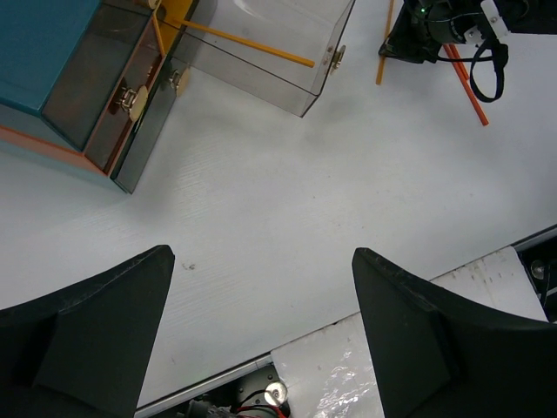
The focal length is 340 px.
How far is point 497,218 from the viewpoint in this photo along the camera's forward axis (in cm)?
52.7

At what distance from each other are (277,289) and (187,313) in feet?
0.396

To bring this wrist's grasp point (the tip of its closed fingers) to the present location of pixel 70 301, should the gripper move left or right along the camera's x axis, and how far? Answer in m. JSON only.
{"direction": "left", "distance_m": 0.045}

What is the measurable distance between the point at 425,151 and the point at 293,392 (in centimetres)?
40.1

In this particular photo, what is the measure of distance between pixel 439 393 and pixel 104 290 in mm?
87

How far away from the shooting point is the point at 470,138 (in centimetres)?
54.7

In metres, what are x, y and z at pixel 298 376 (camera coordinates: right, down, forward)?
(0.030, 0.211, 0.441)

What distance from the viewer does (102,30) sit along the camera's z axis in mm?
263

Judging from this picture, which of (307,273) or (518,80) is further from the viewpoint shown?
(518,80)

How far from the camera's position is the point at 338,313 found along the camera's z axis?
0.464 metres

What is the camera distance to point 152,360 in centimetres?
42.1

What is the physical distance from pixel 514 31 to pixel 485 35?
0.101 ft

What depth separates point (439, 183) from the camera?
52.4 centimetres

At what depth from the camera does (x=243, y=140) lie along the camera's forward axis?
0.492m

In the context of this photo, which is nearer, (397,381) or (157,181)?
(397,381)

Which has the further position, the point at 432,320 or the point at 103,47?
the point at 103,47

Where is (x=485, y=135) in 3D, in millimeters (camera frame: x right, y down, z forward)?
(345, -129, 552)

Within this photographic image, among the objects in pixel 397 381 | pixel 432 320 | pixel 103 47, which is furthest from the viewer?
pixel 103 47

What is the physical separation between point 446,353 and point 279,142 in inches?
17.73

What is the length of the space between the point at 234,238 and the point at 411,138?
31.6 cm

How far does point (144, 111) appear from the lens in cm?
39.0

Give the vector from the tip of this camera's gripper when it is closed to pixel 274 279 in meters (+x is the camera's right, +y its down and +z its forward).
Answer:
(0.005, 0.071, 0.312)

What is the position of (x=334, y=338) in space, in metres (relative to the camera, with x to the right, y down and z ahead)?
(0.080, 0.167, 0.457)

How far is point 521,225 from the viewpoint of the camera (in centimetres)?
53.0

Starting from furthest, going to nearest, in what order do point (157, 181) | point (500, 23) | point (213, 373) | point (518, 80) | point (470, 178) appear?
point (518, 80)
point (470, 178)
point (157, 181)
point (213, 373)
point (500, 23)

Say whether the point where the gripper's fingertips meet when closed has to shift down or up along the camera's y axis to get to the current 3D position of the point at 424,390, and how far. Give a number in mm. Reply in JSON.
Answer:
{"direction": "down", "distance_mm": 26}

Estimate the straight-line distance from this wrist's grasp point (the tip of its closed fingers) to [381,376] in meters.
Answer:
0.067
